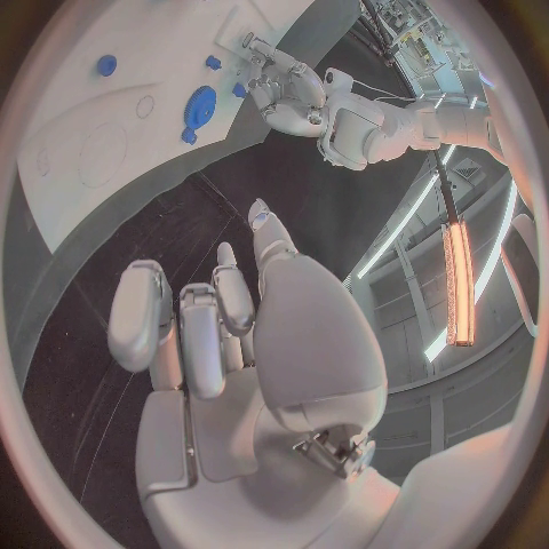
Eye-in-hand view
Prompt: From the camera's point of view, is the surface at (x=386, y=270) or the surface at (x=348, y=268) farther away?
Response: surface at (x=386, y=270)

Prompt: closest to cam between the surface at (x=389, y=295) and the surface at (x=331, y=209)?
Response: surface at (x=331, y=209)

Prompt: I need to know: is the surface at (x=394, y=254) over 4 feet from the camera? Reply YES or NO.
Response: YES

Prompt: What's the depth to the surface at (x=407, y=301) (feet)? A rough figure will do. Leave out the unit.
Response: 7

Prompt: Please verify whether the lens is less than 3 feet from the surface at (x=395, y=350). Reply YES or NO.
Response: NO

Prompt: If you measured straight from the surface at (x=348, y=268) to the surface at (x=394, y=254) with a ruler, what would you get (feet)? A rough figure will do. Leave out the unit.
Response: 6

